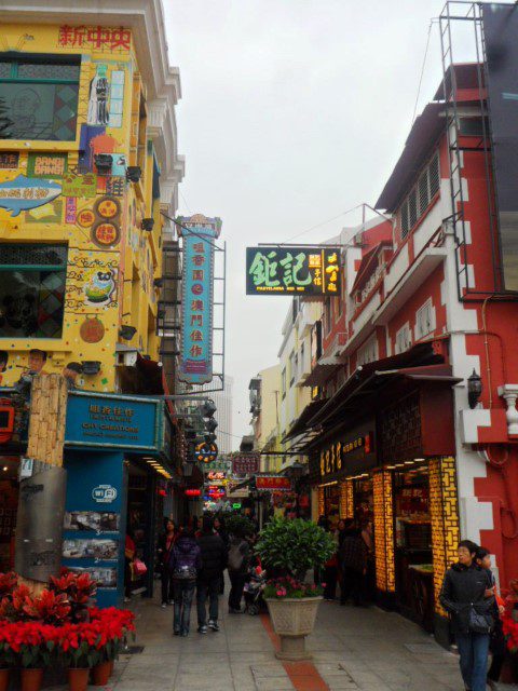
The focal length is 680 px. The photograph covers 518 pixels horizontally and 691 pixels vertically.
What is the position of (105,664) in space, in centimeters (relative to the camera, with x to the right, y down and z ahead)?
(-187, 389, 826)

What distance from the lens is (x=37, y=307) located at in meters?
13.2

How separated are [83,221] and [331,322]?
13.9 meters

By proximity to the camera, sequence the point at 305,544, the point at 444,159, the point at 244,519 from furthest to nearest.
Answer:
the point at 244,519, the point at 444,159, the point at 305,544

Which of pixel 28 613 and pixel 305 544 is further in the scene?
pixel 305 544

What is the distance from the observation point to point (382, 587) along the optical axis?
14.6 m

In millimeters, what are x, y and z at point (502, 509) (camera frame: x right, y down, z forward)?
(3783, 2542, 10531)

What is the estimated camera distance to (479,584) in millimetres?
7484

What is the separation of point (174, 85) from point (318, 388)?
1453 cm

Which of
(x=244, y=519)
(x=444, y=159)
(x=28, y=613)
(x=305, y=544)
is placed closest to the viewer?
(x=28, y=613)

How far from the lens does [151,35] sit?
49.1 ft

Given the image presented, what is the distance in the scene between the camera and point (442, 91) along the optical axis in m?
12.8

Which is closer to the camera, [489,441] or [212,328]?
[489,441]

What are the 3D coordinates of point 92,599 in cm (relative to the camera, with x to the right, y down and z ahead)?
(-219, 334, 890)

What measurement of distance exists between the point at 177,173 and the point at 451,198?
13857mm

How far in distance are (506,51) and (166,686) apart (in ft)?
37.1

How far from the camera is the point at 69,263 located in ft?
42.8

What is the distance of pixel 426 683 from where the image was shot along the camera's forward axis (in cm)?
850

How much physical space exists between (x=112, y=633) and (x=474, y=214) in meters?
8.54

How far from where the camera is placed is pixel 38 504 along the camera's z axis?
9.58 m

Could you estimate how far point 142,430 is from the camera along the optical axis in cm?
1277

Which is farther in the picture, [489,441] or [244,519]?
[244,519]

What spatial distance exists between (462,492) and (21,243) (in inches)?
370
